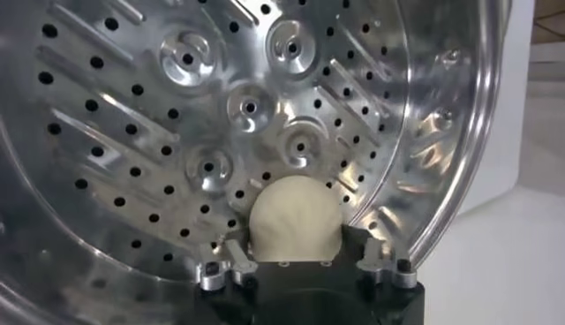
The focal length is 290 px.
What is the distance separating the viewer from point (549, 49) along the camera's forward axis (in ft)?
3.913

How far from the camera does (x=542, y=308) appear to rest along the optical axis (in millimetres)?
400

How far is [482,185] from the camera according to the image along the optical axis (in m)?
0.544

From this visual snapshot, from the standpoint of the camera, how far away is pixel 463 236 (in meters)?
0.554

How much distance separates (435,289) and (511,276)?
117 mm

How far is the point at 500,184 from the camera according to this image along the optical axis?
1.843ft

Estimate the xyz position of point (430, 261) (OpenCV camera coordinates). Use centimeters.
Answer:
(25.5, 16.9, 51.4)

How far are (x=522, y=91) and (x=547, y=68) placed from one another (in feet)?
2.790

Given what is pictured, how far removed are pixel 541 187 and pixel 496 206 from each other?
0.433ft

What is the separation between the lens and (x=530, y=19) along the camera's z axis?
1.564 ft

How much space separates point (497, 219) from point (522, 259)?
0.111 meters

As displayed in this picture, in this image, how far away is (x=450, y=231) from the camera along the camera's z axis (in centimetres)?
55.5

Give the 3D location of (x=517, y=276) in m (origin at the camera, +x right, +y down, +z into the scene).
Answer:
(0.361, 0.173, 0.452)

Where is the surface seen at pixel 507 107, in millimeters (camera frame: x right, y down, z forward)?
(389, -103, 509)

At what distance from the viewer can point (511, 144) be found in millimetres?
542

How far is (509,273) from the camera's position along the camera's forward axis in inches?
18.11
